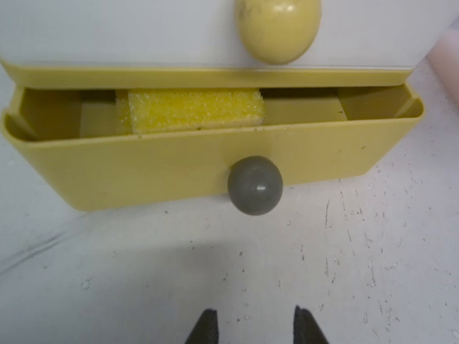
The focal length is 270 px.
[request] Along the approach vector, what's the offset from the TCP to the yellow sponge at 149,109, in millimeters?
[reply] 67 millimeters more.
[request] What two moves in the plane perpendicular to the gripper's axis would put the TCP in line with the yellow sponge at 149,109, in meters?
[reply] The gripper should go 0.05 meters left and 0.05 meters up.
